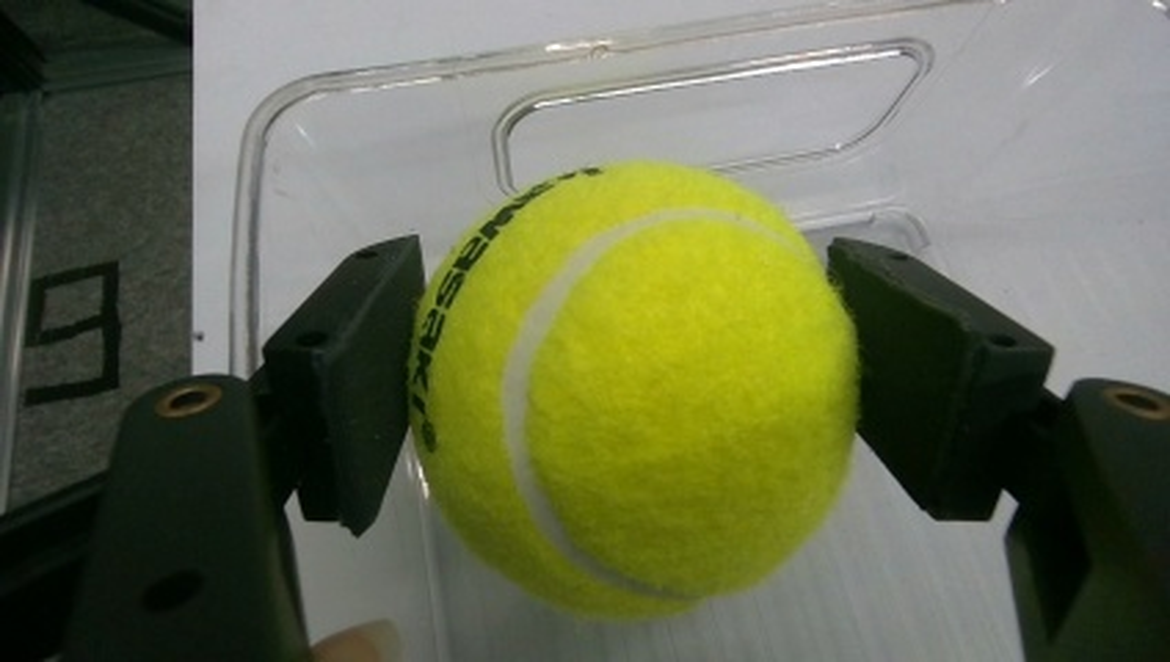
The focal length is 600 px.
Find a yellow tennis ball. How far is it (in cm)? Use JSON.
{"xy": [636, 384], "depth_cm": 5.8}
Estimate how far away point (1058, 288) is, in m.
0.17
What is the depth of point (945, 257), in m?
0.17
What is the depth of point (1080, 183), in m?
0.18
